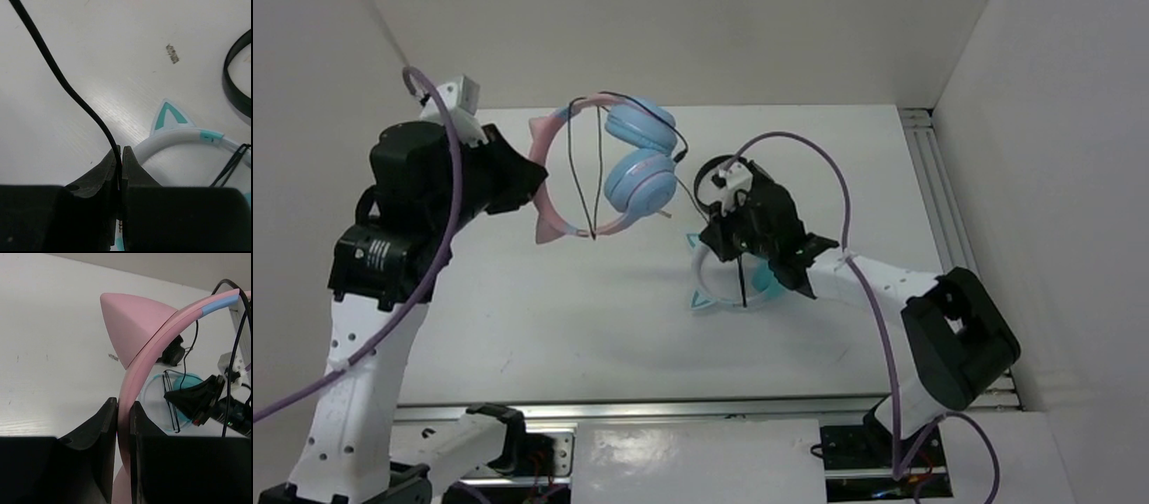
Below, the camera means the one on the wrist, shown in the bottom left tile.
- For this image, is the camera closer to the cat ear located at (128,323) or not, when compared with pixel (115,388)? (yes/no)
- yes
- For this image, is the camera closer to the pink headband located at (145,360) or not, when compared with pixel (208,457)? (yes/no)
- no
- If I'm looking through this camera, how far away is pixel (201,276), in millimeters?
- About 744 mm.
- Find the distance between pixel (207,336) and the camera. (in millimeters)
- Roughly 758 mm.
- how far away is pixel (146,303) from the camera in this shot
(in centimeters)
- 12.6 cm.
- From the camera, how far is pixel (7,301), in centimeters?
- Roughly 50.7 cm.
